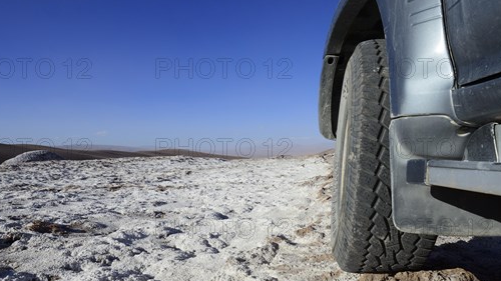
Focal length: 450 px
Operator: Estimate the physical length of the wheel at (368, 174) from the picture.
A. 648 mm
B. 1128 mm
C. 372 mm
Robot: A. 648 mm
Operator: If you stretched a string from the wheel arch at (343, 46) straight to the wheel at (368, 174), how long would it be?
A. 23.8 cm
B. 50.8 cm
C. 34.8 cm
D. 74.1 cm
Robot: D. 74.1 cm
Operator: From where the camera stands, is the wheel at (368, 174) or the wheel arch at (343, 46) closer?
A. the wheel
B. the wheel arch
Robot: A. the wheel
